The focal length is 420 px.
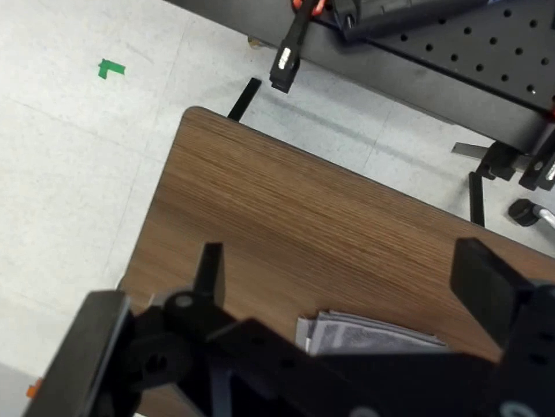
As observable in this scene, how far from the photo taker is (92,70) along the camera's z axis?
4.034ft

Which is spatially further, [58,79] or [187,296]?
[58,79]

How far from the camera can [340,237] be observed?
54.8 cm

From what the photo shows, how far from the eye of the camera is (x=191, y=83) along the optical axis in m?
1.219

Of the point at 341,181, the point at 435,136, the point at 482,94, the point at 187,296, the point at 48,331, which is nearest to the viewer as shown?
the point at 187,296

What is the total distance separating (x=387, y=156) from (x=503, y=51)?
83.7 cm

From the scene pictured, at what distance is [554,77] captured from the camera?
40.8cm

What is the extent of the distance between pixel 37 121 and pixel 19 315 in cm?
68.0

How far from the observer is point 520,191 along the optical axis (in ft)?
4.059

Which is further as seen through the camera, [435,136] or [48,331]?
[48,331]

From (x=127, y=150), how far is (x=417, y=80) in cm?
104.0

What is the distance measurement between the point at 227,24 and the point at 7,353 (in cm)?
156.7

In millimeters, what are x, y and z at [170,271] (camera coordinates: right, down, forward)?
(-147, 87, 583)

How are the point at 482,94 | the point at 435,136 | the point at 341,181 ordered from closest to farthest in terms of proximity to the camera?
the point at 482,94, the point at 341,181, the point at 435,136

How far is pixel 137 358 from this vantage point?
10.9 cm

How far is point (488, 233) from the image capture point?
1.767 feet

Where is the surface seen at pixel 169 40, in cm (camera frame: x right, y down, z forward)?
(-30.3, -47.3, 119.1)

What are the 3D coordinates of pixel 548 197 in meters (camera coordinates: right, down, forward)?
(0.774, -0.032, 1.227)

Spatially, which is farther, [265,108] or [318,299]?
[265,108]

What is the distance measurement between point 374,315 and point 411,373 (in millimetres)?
502

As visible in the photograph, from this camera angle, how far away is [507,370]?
0.260 feet

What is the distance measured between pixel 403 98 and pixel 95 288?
1.270m

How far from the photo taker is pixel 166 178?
548 mm
